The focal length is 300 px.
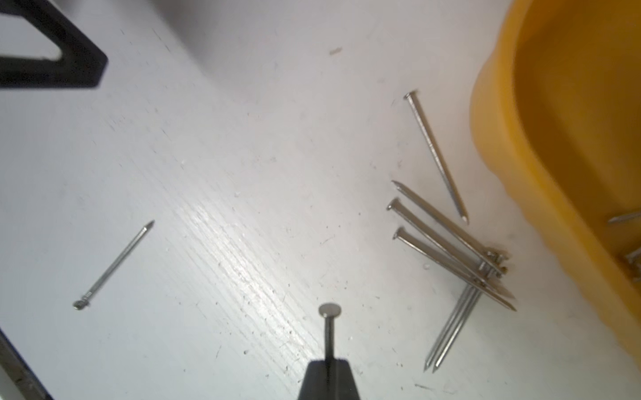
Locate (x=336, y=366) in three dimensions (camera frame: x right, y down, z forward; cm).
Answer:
(0.5, 4.7, 8.9)

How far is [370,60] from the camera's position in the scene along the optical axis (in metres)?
0.16

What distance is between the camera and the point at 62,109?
191 mm

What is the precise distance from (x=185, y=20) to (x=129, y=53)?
0.04 metres

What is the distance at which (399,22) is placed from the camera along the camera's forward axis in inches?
6.35

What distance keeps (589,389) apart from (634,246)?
0.252ft

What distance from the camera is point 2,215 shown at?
202mm

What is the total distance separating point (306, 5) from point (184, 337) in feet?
0.65

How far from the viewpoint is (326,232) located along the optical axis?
0.567ft

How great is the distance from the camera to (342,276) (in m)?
0.17

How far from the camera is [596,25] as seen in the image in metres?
0.15

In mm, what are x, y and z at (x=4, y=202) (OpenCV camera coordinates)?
(-206, 2, 201)

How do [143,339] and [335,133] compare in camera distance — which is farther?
[143,339]

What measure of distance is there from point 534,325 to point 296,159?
0.16 metres

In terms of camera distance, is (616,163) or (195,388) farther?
(195,388)

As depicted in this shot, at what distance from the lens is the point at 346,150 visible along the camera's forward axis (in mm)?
169

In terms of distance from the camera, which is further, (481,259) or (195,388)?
(195,388)
